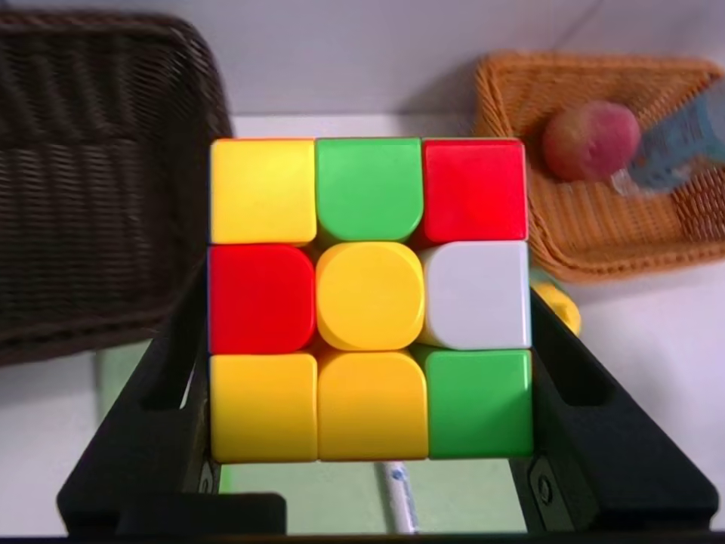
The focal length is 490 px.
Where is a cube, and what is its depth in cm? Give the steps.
Pixel: (370, 298)
Opposite edges: (316, 296), (424, 296)
Size in the image = 424 − 316 = 108 px
Real size ≈ 1.8 cm
Distance = focal length × real size ÷ size in the image = 490 × 1.8 ÷ 108 = 8.2 cm
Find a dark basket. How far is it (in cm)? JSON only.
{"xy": [4, 190], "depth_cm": 33.9}
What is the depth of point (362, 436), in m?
0.080
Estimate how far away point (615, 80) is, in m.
0.435
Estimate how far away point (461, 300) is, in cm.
8.1
